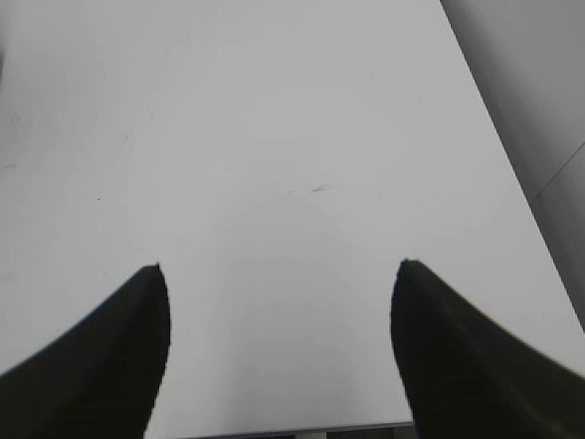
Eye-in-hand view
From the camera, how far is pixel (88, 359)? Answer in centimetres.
7.8 cm
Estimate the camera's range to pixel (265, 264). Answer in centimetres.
33.6 cm
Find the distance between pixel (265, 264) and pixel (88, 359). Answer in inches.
10.2 in
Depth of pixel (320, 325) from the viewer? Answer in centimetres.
31.8 cm
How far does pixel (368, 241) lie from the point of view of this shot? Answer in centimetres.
34.8 cm
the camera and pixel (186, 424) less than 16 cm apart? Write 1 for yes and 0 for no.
0
